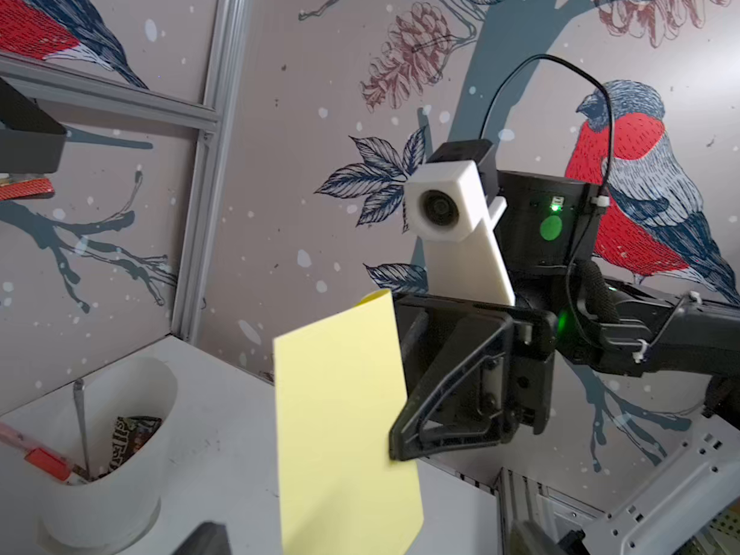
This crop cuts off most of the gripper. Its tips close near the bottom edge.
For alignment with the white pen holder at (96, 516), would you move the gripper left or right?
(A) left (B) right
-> (A) left
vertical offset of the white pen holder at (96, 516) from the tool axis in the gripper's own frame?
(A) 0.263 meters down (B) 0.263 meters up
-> (A) 0.263 meters down
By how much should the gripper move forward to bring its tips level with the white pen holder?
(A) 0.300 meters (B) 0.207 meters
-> (B) 0.207 meters
